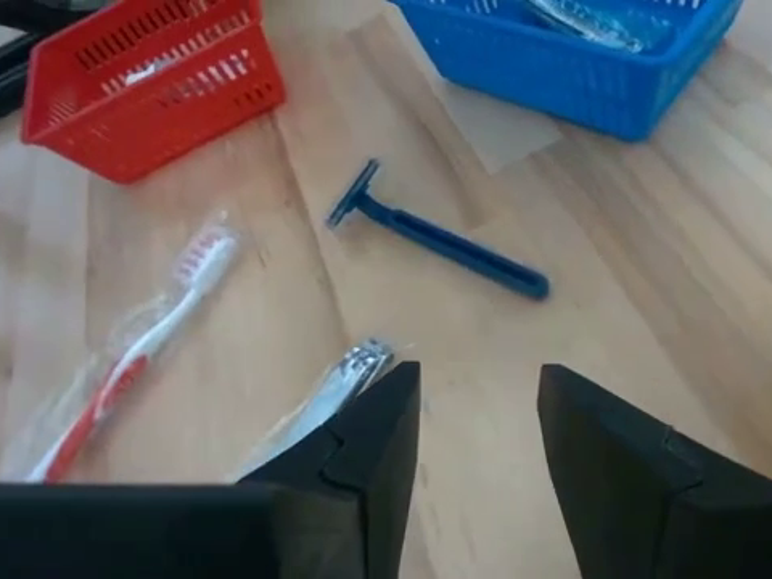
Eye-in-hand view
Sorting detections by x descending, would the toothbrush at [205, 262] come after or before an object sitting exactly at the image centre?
After
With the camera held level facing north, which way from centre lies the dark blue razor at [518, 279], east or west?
East
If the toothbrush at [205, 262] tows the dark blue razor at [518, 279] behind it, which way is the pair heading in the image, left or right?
Left
